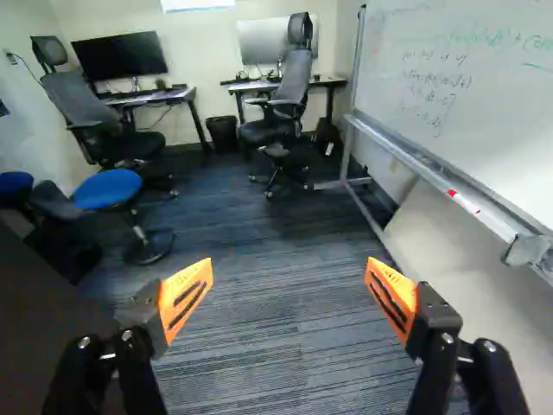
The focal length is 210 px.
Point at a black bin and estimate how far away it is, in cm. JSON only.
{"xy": [221, 127], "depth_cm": 254.7}
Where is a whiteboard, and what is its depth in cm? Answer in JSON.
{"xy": [455, 73], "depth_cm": 67.2}
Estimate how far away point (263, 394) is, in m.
0.840
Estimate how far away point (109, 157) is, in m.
1.605
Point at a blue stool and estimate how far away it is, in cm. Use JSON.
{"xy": [112, 189], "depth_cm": 109.8}
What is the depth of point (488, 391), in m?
0.082
